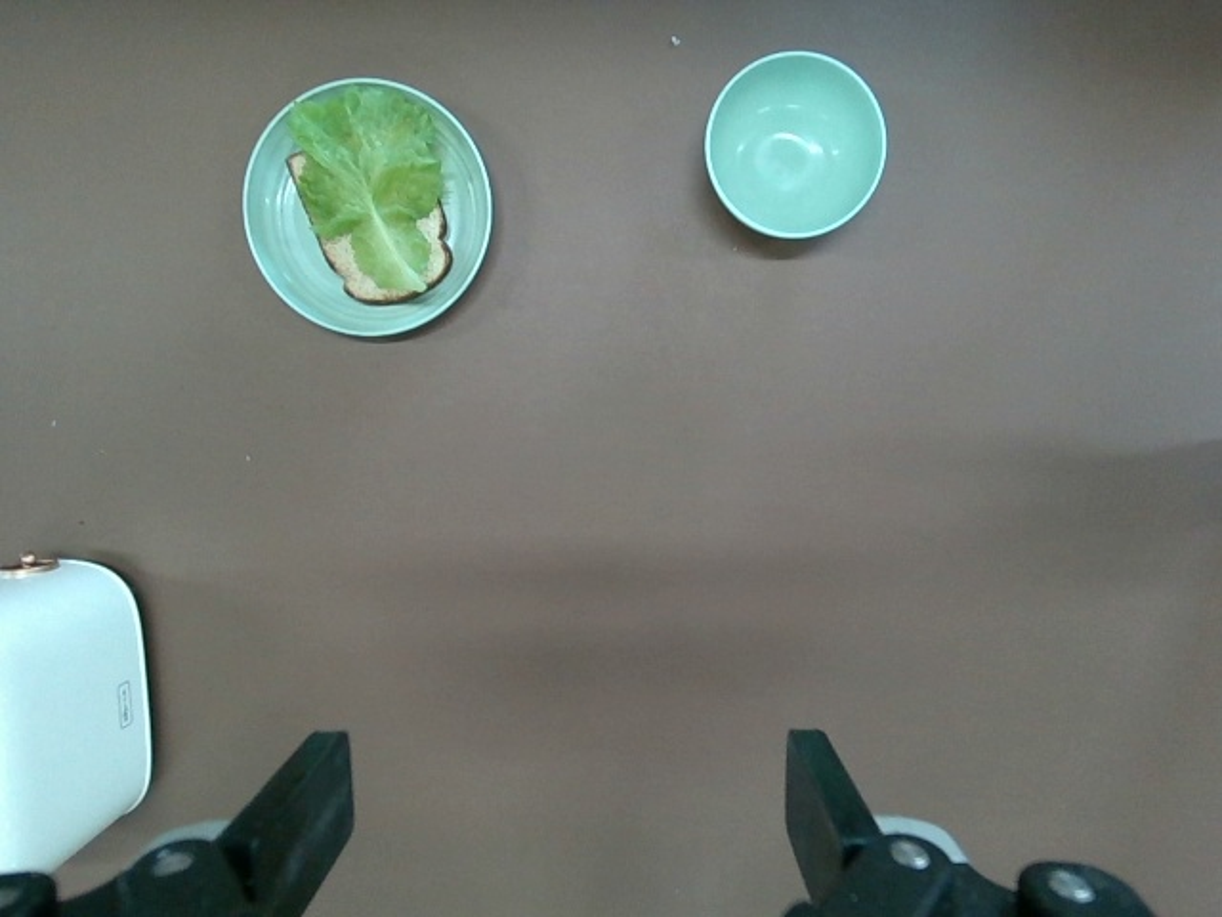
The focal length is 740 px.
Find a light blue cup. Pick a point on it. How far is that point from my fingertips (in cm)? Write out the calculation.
Where the fingertips would meet: at (570, 746), depth ≈ 16.4 cm
Light blue cup: at (795, 134), depth ≈ 58.1 cm
Ahead = object depth − fingertip depth = 58.1 − 16.4 = 41.7 cm
Right of the fingertips ≈ 15.1 cm
Down from the fingertips ≈ -32.4 cm
Distance = √(ahead² + right² + down²) = √(41.7² + 15.1² + (-32.4)²) = 54.9 cm
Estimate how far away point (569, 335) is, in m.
0.616
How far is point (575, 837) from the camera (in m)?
0.664
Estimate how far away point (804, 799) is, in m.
0.132
